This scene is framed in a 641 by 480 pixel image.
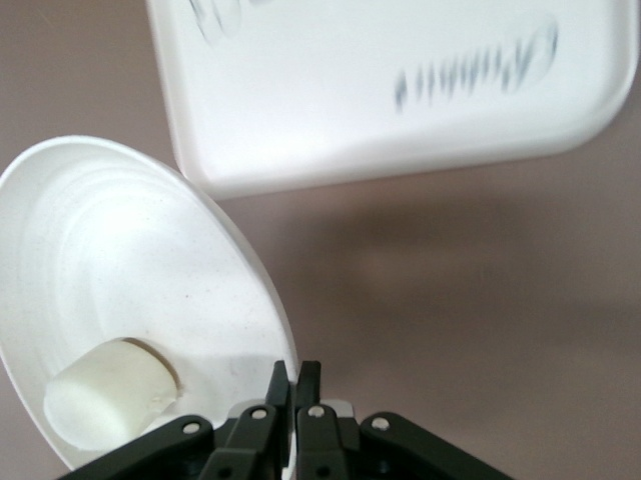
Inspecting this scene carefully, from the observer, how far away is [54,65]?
1.263 feet

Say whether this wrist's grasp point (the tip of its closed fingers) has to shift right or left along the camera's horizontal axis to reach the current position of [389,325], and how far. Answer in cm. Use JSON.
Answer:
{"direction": "right", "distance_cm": 5.6}

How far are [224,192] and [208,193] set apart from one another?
1.5cm

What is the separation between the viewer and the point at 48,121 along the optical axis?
16.00 inches

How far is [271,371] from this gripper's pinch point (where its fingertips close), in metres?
0.012

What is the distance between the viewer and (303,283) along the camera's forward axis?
29.4 centimetres

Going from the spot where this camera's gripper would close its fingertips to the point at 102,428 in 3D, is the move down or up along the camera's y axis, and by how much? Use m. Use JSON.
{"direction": "down", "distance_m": 0.024}

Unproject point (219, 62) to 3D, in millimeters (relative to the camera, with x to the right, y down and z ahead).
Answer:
(-78, -136, 292)

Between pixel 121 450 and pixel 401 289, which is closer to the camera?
pixel 121 450

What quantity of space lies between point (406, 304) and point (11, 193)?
0.743 feet

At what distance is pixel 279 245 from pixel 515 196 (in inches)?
6.54

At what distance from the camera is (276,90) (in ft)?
0.893

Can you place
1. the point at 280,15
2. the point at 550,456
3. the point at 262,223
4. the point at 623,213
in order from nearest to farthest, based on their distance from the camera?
the point at 623,213
the point at 550,456
the point at 280,15
the point at 262,223

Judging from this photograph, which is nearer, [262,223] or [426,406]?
[426,406]

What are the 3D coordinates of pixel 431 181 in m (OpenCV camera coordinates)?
(0.065, -0.036, 0.233)

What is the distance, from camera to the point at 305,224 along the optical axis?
28.4 cm

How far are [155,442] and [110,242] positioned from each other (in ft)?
0.393

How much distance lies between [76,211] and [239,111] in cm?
14.4

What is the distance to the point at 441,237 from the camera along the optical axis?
0.237 meters

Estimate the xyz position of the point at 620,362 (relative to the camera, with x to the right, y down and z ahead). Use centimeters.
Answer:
(15.7, 6.4, 20.3)

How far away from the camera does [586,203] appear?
196mm

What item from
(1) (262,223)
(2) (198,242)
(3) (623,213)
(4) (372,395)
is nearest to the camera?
(2) (198,242)

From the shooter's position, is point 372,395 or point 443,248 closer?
point 443,248

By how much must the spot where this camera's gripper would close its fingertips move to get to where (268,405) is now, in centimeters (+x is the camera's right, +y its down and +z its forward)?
(-0.6, -0.8, -4.1)

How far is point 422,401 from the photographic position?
26.5 cm

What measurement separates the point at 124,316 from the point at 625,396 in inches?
10.60

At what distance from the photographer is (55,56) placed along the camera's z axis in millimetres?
381
